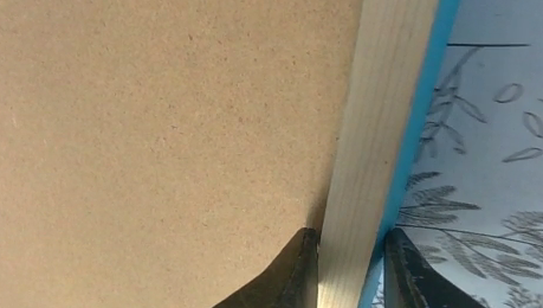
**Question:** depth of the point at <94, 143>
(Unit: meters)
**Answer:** About 0.190 m

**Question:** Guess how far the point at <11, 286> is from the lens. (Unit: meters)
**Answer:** About 0.300 m

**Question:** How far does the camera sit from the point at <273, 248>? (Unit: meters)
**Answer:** About 0.164 m

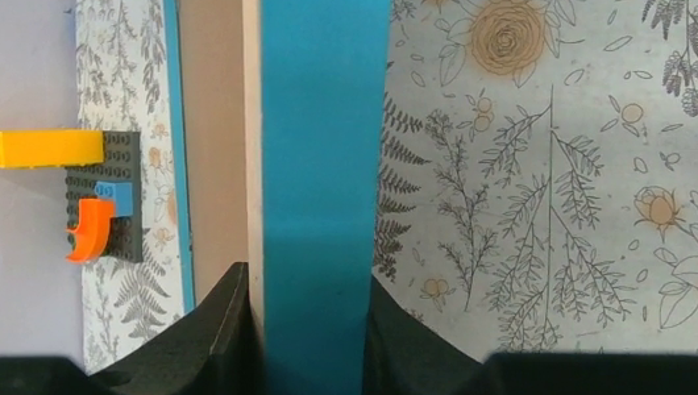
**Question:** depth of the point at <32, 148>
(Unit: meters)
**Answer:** About 0.491 m

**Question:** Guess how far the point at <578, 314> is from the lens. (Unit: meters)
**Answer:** About 0.308 m

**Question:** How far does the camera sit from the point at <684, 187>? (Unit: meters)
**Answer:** About 0.275 m

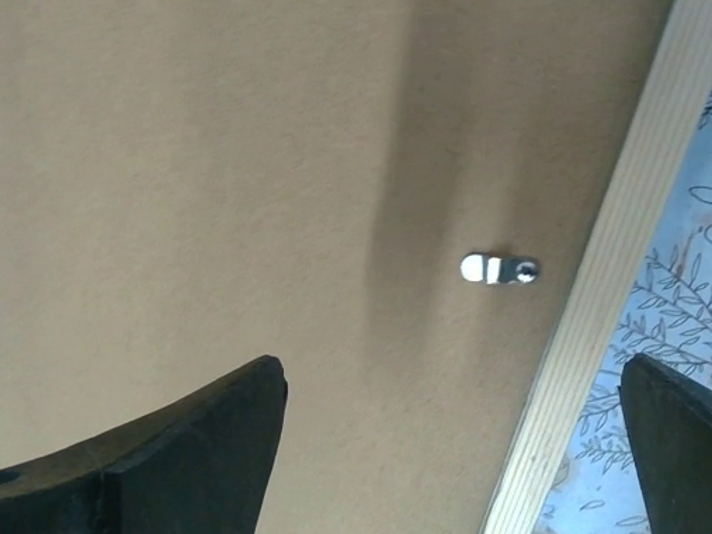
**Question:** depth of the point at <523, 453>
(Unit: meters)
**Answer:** About 0.179 m

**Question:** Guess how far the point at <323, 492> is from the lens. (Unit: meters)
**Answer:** About 0.230 m

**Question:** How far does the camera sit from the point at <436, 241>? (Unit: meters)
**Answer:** About 0.185 m

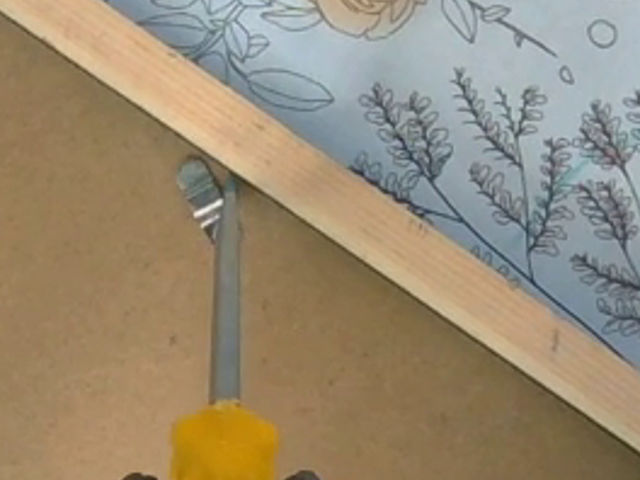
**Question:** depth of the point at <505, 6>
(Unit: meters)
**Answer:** About 0.249 m

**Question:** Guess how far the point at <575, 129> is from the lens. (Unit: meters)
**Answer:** About 0.249 m

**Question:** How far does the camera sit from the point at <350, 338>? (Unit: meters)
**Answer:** About 0.242 m

